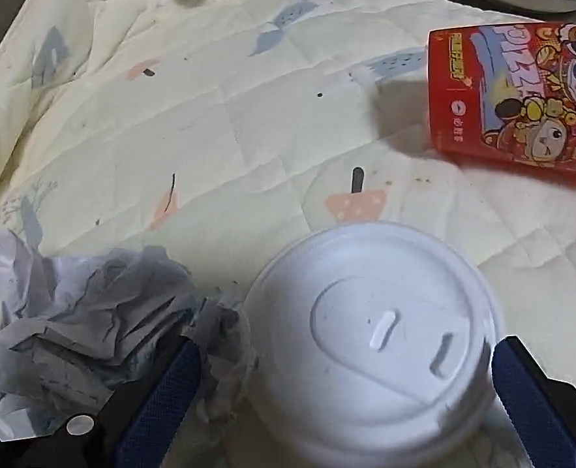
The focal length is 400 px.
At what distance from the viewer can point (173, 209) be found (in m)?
0.19

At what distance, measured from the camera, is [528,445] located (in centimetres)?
7.5

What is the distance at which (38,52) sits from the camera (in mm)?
215

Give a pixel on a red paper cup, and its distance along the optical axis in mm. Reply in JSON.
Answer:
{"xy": [559, 104], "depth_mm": 117}

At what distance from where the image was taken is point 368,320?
120 mm

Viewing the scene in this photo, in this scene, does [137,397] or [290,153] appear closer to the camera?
[137,397]

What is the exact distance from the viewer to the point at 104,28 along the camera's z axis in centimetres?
27.5

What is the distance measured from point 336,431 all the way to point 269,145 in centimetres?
13.8

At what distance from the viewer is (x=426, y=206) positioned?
161 mm

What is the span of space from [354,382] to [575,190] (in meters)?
0.14

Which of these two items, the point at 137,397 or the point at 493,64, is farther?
the point at 493,64

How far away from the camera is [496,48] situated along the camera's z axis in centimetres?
12.7

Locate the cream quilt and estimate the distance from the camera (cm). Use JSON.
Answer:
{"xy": [213, 104], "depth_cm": 22.7}

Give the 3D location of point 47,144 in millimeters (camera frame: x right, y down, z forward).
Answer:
(-169, -60, 238)

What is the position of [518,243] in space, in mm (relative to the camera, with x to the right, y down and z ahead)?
(93, 4, 144)

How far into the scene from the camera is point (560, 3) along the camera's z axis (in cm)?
24.4

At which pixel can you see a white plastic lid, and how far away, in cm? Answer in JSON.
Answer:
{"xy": [376, 352], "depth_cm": 11.5}

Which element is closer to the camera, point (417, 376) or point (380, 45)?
point (417, 376)

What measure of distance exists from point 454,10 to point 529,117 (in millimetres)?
185

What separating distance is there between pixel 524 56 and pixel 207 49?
21.9 cm
